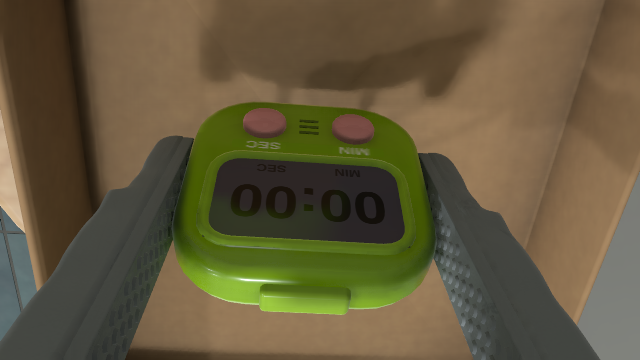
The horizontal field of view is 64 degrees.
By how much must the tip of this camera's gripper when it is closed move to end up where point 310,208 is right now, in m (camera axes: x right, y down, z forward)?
(0.002, 0.012, -0.032)

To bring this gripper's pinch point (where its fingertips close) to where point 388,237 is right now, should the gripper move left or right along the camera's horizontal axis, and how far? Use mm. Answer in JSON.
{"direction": "right", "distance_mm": 22}

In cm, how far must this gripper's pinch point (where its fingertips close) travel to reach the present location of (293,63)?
4.8

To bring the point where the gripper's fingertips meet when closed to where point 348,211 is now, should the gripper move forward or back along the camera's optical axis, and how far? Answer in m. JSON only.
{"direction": "back", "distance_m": 0.032}

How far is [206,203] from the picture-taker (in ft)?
0.43

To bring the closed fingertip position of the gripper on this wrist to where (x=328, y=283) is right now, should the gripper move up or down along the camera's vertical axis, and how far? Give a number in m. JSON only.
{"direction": "down", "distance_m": 0.029}

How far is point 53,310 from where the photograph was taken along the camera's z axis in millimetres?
87

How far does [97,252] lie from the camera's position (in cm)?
10.2

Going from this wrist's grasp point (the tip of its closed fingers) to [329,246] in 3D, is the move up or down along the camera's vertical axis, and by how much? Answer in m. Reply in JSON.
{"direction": "down", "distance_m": 0.020}

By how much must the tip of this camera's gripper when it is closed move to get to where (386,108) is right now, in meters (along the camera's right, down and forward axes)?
(0.031, -0.024, 0.034)

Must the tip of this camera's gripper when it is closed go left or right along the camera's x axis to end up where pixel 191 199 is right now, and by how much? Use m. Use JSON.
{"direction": "left", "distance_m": 0.029}

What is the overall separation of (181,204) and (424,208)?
0.215 feet

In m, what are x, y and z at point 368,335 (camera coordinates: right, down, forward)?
(0.024, 0.078, 0.256)

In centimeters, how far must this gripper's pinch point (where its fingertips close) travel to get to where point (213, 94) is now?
5.5

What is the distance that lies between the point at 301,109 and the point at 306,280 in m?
0.07

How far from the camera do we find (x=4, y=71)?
5.74 inches

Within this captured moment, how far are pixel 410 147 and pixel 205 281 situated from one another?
0.247 feet

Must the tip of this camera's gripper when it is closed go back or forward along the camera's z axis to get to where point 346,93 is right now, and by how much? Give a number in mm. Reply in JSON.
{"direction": "forward", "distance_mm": 31}

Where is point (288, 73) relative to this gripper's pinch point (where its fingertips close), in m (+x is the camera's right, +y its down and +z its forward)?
(-0.007, -0.037, 0.027)

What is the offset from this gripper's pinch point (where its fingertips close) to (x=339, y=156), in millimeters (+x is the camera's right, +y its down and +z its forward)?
(11, -3, -15)
